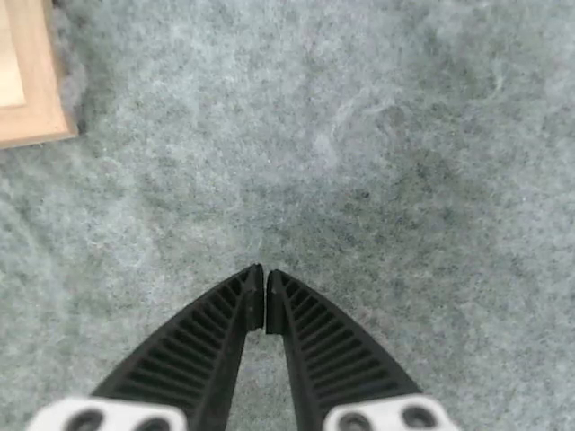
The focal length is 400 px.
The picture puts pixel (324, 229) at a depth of 142 millimetres.
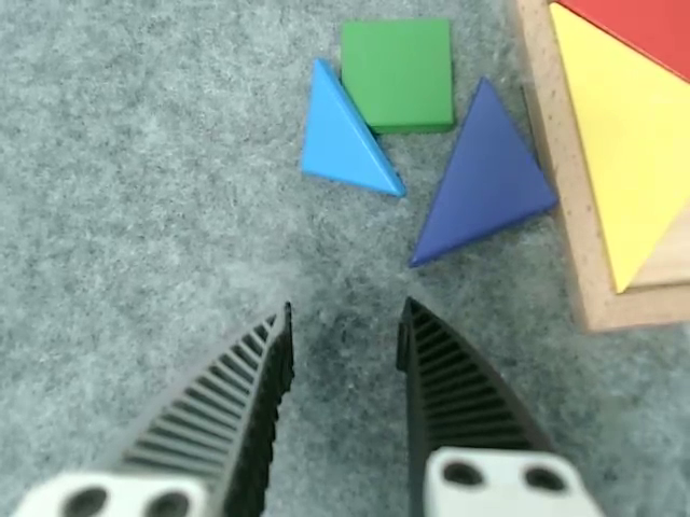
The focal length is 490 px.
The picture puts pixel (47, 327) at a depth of 159 millimetres.
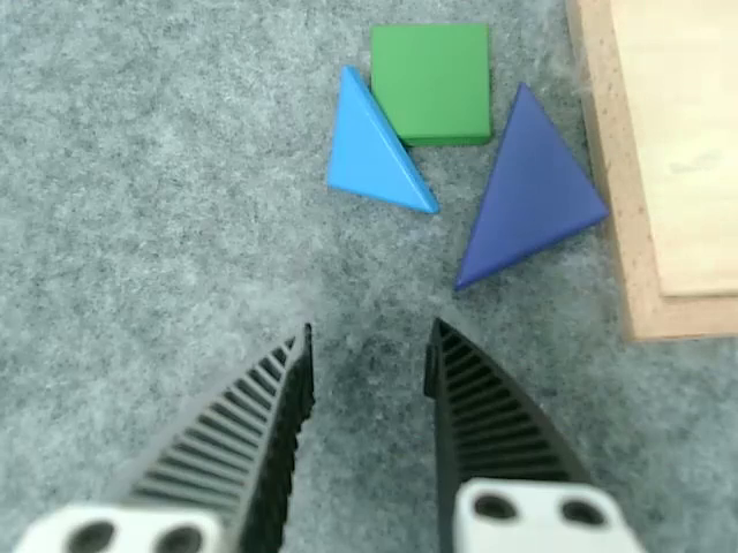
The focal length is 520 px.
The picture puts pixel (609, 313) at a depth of 148 millimetres.
